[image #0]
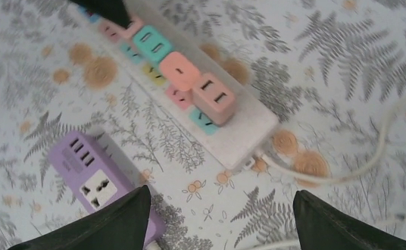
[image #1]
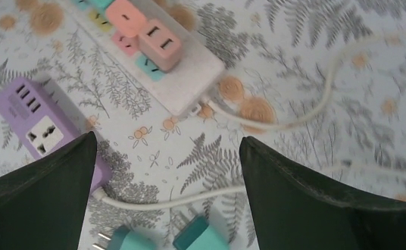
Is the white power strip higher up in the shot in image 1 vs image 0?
yes
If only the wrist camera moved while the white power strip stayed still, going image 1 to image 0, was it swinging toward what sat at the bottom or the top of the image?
the top
